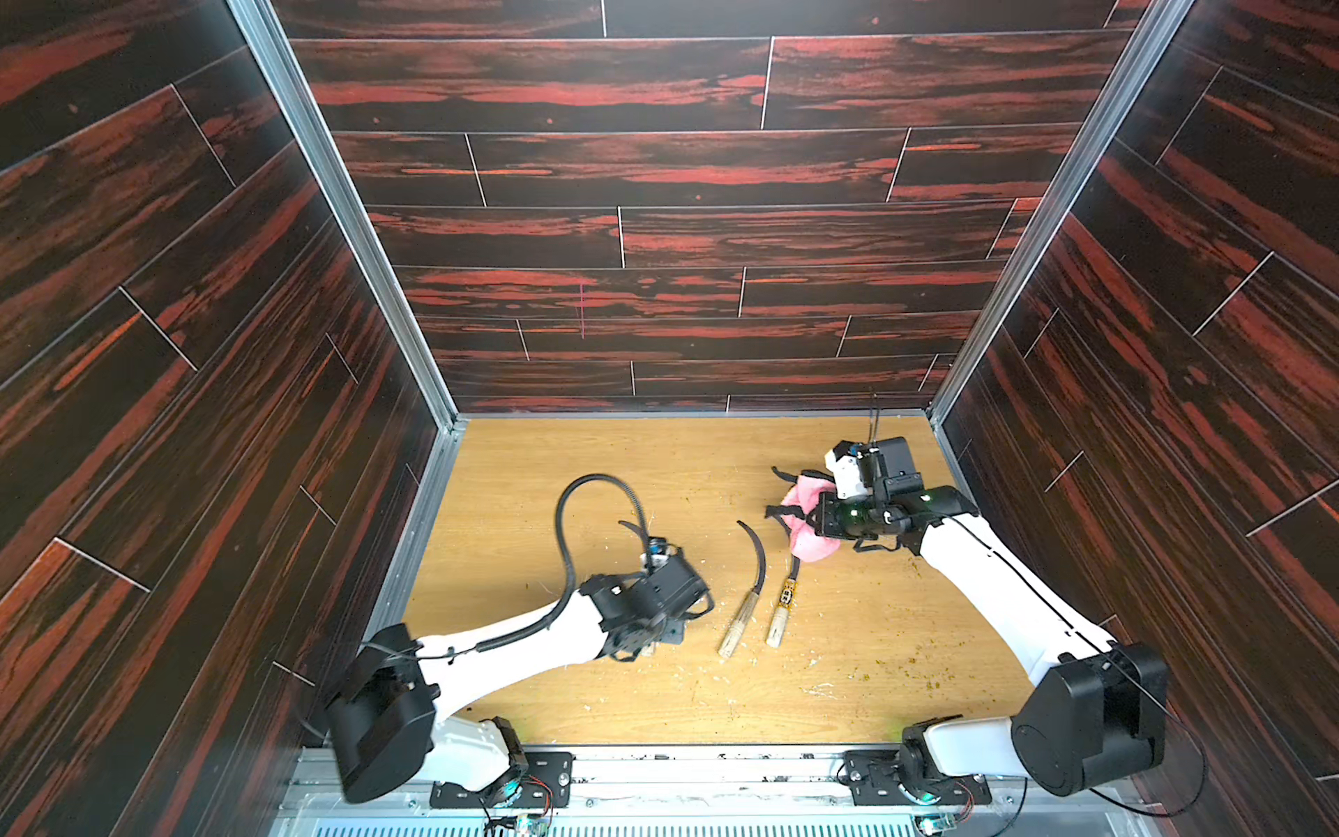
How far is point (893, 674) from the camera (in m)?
0.853
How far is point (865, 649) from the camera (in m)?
0.880
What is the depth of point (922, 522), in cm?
56.8
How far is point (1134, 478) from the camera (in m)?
0.732
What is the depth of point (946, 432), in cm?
125.2
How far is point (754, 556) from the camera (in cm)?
99.1
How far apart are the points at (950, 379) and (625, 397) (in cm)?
73.8
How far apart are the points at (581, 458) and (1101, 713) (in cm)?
94.7
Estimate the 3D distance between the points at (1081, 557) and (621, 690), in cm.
77.6
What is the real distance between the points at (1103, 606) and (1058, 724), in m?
0.498
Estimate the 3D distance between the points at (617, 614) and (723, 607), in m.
0.411
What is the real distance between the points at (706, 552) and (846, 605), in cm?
27.3
